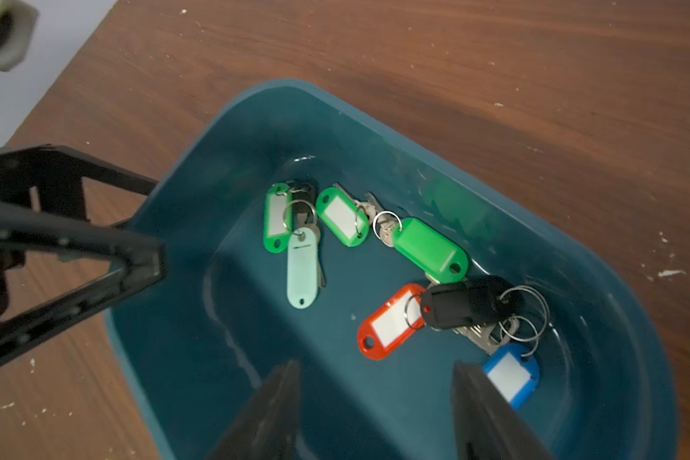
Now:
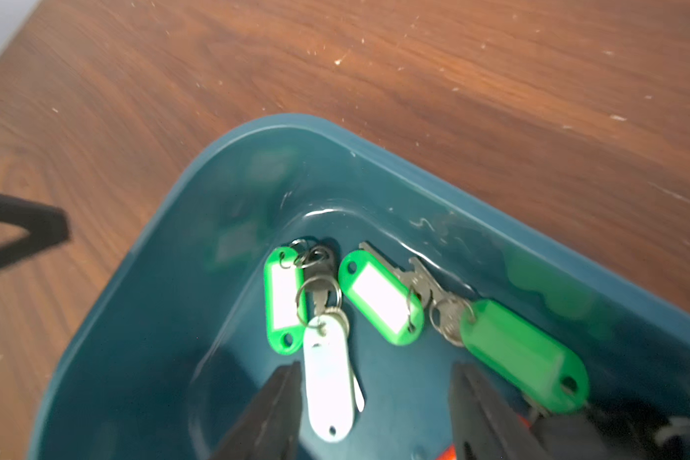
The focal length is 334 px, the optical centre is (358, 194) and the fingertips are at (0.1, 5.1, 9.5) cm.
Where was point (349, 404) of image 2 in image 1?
[314, 284]
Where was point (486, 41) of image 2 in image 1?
[413, 62]
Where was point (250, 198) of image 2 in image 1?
[258, 146]
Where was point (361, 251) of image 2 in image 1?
[333, 188]
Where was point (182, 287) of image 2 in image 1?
[200, 207]
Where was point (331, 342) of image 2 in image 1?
[307, 245]
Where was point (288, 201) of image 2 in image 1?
[285, 153]
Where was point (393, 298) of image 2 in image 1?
[351, 218]
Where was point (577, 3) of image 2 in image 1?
[472, 32]
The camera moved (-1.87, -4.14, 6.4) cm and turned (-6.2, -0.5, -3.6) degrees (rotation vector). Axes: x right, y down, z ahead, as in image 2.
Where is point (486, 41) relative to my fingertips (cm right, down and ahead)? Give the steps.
Same point in image 1: (413, 62)
Lens distortion: small
With the camera's turn undone = (413, 62) rotated by (6.2, 0.5, 3.6) degrees = (429, 22)
Shift in x = 429 - 486 = -57 px
Pixels from centre = 429 - 358 = 71 px
Depth = (focal length * move right - pixels from centre * move ahead) / shift = (334 * (-1.87) - 71 * 6.4) / (-57) = (-624.58 - 454.4) / (-57) = -1078.98 / (-57) = 18.9 cm
Right of the camera ≈ 7.2 cm
Down from the camera ≈ -8.1 cm
From the fingertips = (right, down, depth) - fingertips = (7.2, -8.1, 18.9) - (0.1, 5.1, 9.5) = (7.1, -13.2, 9.4) cm
Between the fingers? no
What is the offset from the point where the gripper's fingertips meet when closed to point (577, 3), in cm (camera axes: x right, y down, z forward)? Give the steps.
Same point in image 1: (472, 32)
Lens distortion: small
With the camera's turn undone = (472, 32) rotated by (6.2, 0.5, 3.6) degrees = (494, -8)
Shift in x = 494 - 577 = -83 px
Pixels from centre = 494 - 358 = 136 px
Depth = (focal length * move right - pixels from centre * move ahead) / shift = (334 * (-1.87) - 136 * 6.4) / (-83) = (-624.58 - 870.4) / (-83) = -1494.98 / (-83) = 18.0 cm
Right of the camera ≈ 11.8 cm
Down from the camera ≈ -9.6 cm
From the fingertips = (right, down, depth) - fingertips = (11.8, -9.6, 18.0) - (0.1, 5.1, 9.5) = (11.7, -14.7, 8.5) cm
Between the fingers? no
